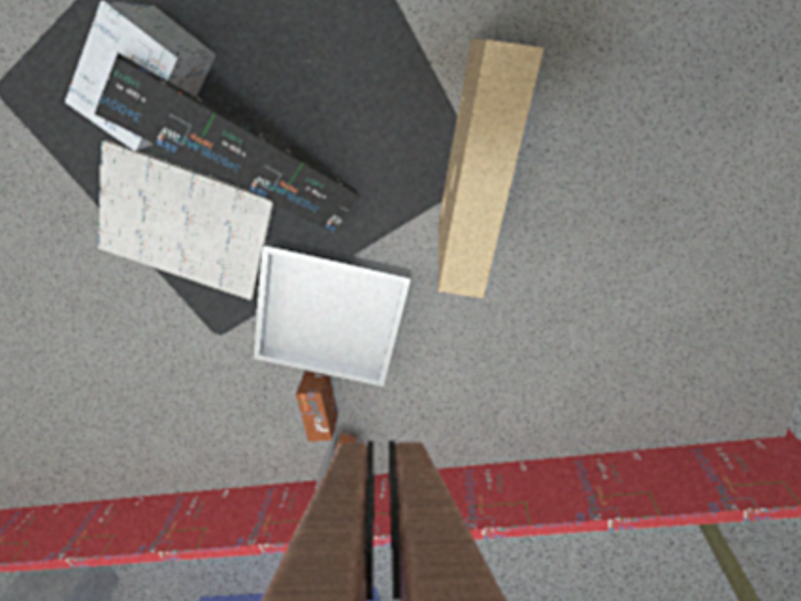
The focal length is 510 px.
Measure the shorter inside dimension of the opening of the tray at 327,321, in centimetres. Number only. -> 14.4
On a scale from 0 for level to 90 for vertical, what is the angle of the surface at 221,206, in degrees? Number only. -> 0
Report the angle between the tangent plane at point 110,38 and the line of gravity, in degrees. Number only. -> 90
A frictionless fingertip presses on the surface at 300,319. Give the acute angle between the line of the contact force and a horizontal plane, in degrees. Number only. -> 90
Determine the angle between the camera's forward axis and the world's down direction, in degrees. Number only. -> 26
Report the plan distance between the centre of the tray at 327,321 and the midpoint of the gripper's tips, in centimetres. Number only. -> 24.0
